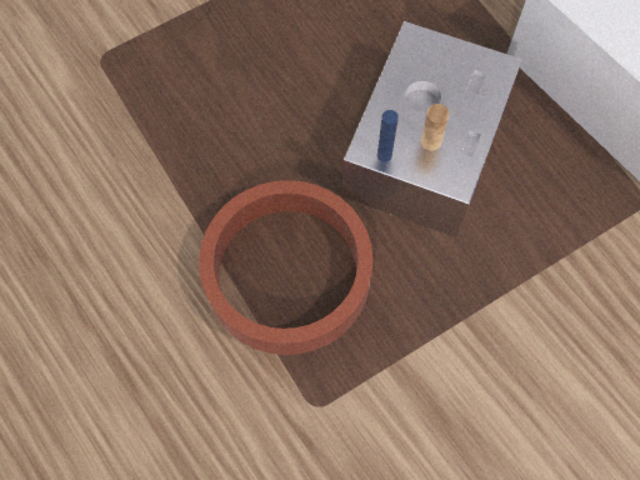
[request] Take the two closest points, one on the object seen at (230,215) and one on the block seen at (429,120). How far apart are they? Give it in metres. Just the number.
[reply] 0.010
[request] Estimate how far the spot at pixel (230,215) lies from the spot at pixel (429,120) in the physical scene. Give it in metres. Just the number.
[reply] 0.117
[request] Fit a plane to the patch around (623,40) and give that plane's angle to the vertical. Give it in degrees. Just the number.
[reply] 90
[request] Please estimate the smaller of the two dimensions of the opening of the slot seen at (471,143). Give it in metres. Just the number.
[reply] 0.006
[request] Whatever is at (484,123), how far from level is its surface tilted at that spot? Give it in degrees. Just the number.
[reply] 0
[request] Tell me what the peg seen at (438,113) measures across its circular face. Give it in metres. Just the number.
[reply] 0.011
